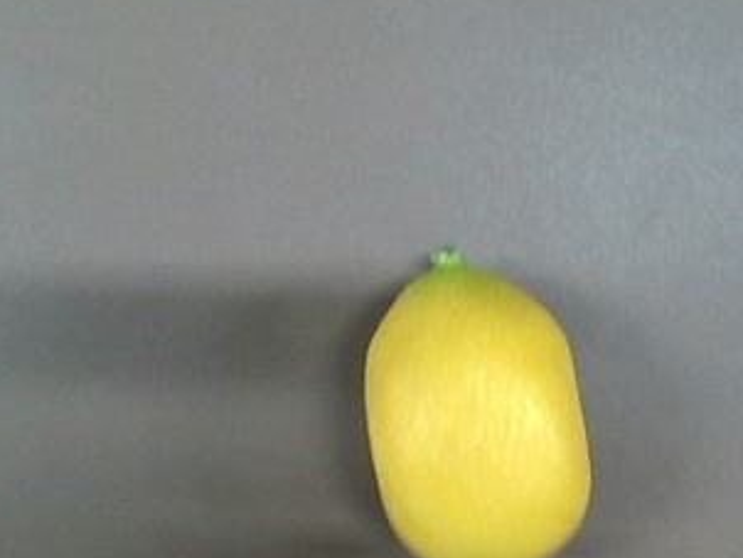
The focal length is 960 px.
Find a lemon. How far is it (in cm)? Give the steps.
Pixel: (473, 389)
Edges: (371, 434), (579, 399)
Size in pixels = sqrt((579 - 371)^2 + (434 - 399)^2) = 211 px
Actual size: about 5.7 cm
Depth = focal length * actual size / size in pixels = 960 * 5.7 / 211 = 25.9 cm
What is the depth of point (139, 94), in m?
0.279
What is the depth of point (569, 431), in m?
0.254
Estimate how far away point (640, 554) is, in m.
0.302
